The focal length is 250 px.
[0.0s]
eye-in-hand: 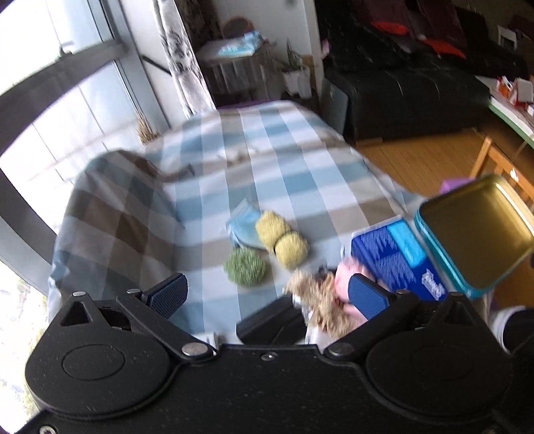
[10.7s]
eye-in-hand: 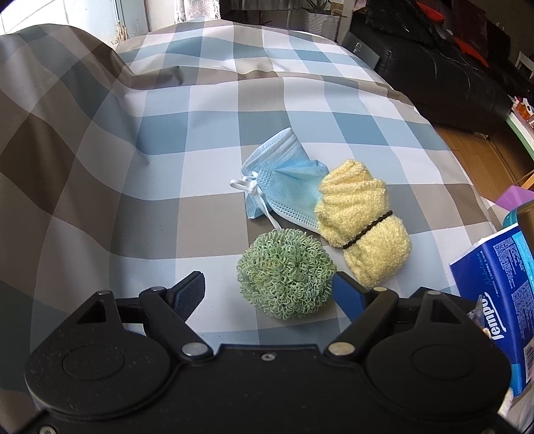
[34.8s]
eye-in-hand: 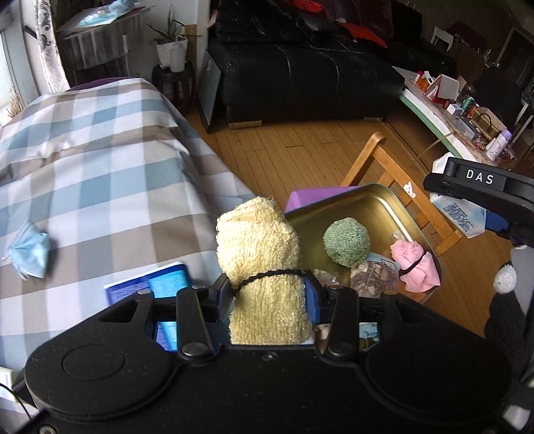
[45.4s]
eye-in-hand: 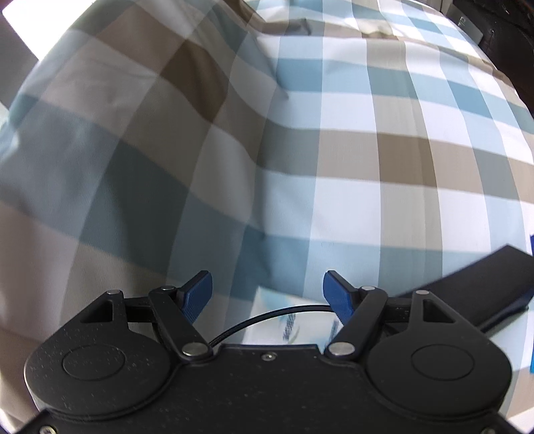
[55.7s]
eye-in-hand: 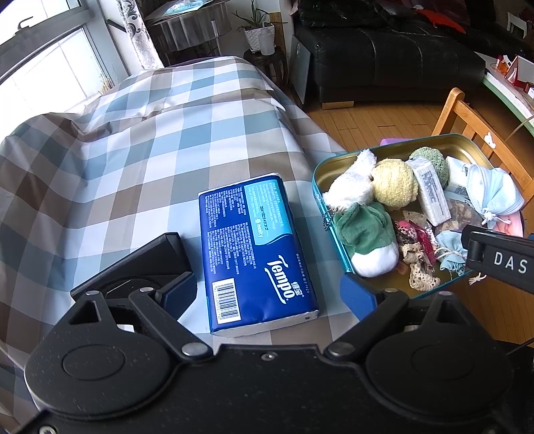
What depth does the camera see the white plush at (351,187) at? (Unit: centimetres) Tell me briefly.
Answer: It's about 24.5 cm away.
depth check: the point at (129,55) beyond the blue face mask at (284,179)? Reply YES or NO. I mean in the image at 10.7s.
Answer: YES
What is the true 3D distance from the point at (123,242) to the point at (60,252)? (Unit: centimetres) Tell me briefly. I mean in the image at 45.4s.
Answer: roughly 3.7 cm
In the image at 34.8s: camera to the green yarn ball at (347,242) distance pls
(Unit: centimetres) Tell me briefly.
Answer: The green yarn ball at (347,242) sits about 29.7 cm away.
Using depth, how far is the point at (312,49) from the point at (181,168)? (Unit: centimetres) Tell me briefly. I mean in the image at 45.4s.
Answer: They're about 26.6 cm apart.
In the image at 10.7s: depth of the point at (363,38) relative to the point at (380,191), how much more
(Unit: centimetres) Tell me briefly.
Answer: About 61.3 cm further away.
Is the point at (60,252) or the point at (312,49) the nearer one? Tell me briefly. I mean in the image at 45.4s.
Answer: That would be the point at (60,252).
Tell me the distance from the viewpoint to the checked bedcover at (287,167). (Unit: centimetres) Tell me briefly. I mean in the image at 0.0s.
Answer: It's about 55.2 cm away.
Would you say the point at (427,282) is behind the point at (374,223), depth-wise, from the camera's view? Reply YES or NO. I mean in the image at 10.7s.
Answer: YES
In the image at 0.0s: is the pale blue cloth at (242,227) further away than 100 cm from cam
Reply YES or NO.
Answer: NO
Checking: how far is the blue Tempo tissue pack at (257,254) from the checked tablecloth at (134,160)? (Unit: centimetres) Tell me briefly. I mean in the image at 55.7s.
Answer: Best guess: 35.1 cm.
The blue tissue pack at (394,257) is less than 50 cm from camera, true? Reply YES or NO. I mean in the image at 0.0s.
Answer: YES
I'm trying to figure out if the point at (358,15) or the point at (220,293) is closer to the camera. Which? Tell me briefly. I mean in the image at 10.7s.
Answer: The point at (220,293) is in front.
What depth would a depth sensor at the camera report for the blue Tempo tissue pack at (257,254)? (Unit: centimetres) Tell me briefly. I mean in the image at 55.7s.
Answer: Somewhere near 22.2 cm.
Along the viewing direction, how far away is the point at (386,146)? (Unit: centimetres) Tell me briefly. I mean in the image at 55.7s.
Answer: Roughly 31.0 cm.
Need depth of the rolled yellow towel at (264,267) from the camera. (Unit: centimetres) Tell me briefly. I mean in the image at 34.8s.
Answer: 12.6 cm or so.
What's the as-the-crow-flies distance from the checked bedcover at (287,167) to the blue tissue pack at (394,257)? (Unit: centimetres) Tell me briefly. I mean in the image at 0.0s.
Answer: About 32.3 cm.
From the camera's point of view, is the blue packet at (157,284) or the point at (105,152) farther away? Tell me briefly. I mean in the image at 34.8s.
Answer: It's the point at (105,152).
